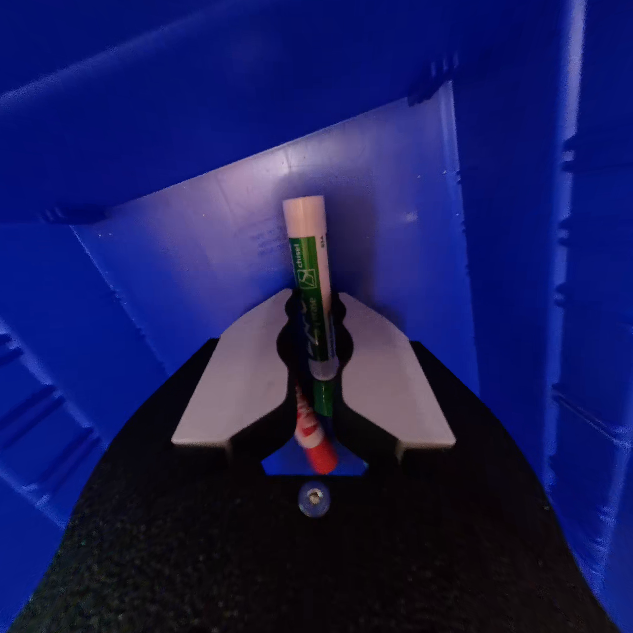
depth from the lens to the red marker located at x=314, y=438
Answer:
about 17 cm
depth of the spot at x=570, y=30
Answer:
about 7 cm
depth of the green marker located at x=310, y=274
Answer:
about 12 cm
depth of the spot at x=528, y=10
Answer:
about 7 cm
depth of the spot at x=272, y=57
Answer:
about 6 cm
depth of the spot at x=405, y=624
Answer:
about 4 cm
